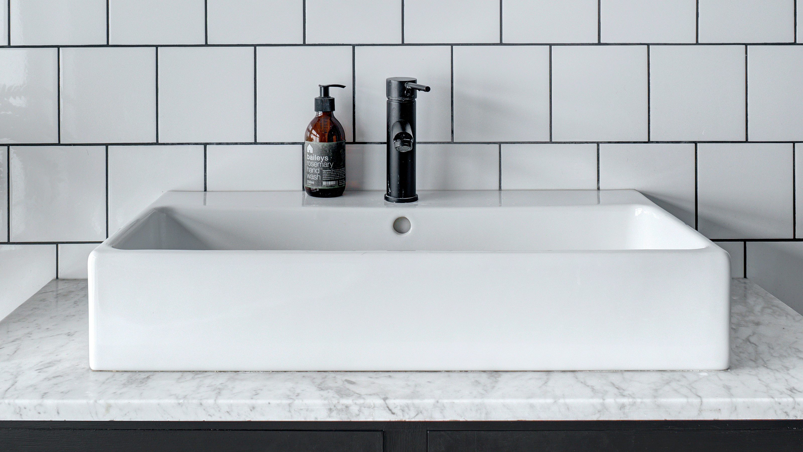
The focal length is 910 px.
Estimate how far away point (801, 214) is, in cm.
141.9
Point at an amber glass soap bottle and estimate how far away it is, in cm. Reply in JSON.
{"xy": [324, 150], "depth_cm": 132.2}
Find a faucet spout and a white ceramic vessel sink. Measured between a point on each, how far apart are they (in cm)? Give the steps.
Faucet spout: pixel (401, 138), depth ≈ 130.5 cm
White ceramic vessel sink: pixel (407, 286), depth ≈ 101.7 cm
Offset in the image plane ≈ 19.3 cm
Depth offset = 130.5 − 101.7 = 28.8 cm
Total distance = √(offset in the image plane² + depth offset²) = √(19.3² + 28.8²) = 34.7 cm
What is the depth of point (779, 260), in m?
1.424
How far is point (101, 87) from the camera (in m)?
1.386
